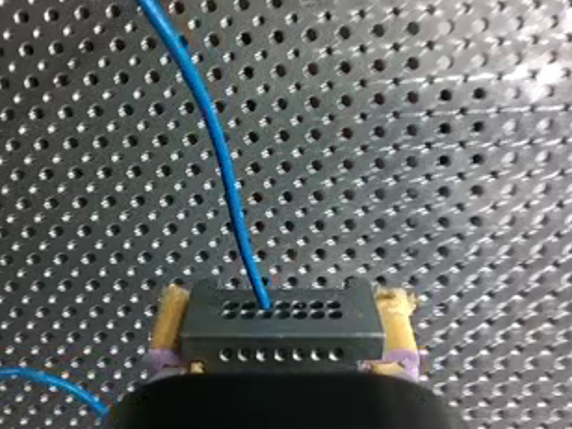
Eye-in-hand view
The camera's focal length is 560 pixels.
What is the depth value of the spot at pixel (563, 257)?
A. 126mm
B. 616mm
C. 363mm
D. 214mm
C
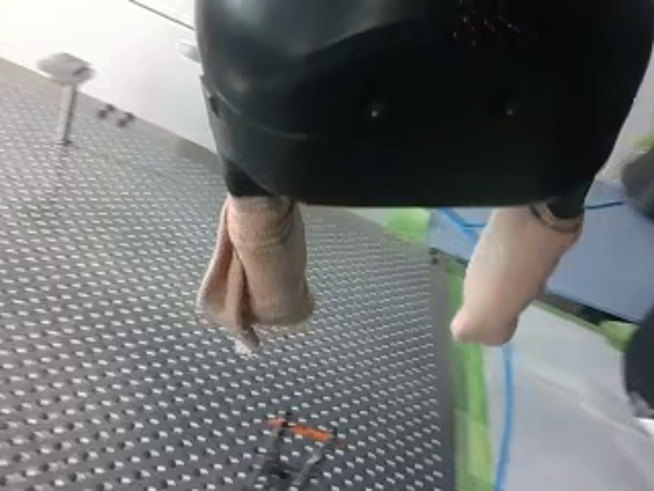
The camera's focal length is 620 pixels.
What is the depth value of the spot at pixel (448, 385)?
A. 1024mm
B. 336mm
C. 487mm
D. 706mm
D
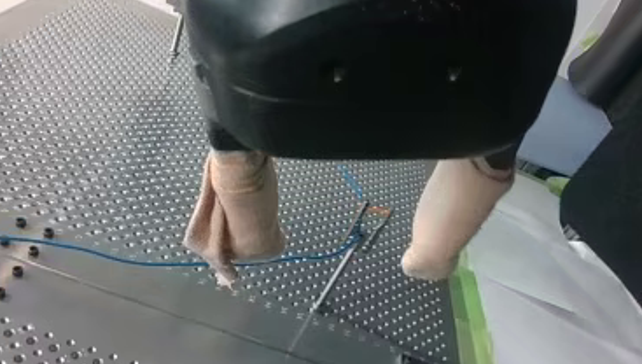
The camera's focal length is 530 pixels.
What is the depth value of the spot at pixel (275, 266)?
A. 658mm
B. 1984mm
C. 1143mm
A
